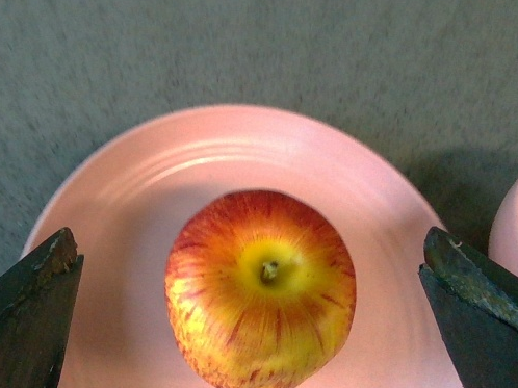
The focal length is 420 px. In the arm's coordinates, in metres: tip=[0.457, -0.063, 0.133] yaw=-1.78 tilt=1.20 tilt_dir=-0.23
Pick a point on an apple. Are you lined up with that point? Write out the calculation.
Apple: at (260, 288)
Going straight down, the gripper lands at: (225, 288)
Gap right in the image ≈ 0.011 m
Gap up in the image ≈ 0.001 m
Image right, in the arm's axes = (cos(yaw), sin(yaw)) = (cos(-1.78), sin(-1.78)) = (-0.208, -0.978)
Image up, in the arm's axes = (-sin(yaw), cos(yaw)) = (0.978, -0.208)
Move = gap right × image right + gap up × image up = 0.011 × (-0.208, -0.978) + 0.001 × (0.978, -0.208) = (-0.001, -0.011) m
Goal = tip + move = (0.457, -0.063) + (-0.001, -0.011) = (0.456, -0.074) m
Length of the move = √((-0.001)² + (-0.011)²) = 0.011 m
Lined up (within 0.02 m)? 0.011 < 0.02, so yes
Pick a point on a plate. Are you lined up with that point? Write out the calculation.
Plate: at (186, 161)
Going straight down, the gripper lands at: (225, 288)
Gap right in the image ≈ -0.015 m
Gap up in the image ≈ 0.088 m
Image right, in the arm's axes = (cos(yaw), sin(yaw)) = (cos(-1.78), sin(-1.78)) = (-0.208, -0.978)
Image up, in the arm's axes = (-sin(yaw), cos(yaw)) = (0.978, -0.208)
Move = gap right × image right + gap up × image up = -0.015 × (-0.208, -0.978) + 0.088 × (0.978, -0.208) = (0.089, -0.004) m
Goal = tip + move = (0.457, -0.063) + (0.089, -0.004) = (0.546, -0.067) m
Length of the move = √(0.089² + (-0.004)²) = 0.089 m
Lined up (within 0.02 m)? 0.089 ≥ 0.02, so no
